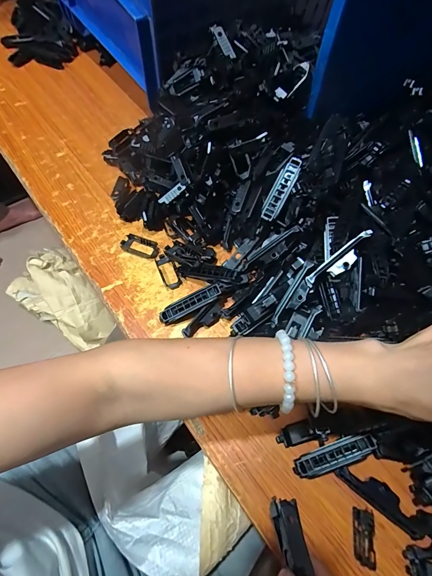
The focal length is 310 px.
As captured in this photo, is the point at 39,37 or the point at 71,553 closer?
the point at 71,553

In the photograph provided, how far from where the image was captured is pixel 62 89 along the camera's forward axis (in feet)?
1.83

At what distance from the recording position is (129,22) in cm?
56.8

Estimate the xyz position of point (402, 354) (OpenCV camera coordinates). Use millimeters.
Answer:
(137, 49, 229)

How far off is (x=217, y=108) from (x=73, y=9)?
0.40 meters

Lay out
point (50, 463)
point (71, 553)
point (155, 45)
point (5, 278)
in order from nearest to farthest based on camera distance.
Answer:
1. point (71, 553)
2. point (50, 463)
3. point (155, 45)
4. point (5, 278)

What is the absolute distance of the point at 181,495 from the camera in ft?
1.20

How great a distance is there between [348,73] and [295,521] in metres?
0.52

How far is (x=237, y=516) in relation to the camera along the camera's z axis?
34.5 centimetres

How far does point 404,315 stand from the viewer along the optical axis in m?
0.31

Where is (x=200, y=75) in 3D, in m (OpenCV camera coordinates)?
(-0.019, -0.263, 0.385)

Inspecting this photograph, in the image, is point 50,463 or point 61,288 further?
point 61,288

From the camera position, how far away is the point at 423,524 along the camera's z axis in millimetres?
268

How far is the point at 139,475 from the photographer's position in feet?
1.40

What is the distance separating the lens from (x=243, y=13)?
0.45 meters

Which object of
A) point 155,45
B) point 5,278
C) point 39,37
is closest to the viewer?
point 155,45

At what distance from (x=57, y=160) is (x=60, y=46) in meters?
0.29

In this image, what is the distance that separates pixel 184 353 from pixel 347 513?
218 mm

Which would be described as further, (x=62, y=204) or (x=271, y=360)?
(x=62, y=204)

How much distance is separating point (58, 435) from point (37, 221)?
1121mm

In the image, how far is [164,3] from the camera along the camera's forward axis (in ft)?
1.22

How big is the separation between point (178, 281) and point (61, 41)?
55.8 cm

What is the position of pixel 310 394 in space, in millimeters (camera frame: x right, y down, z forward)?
(69, 78, 226)
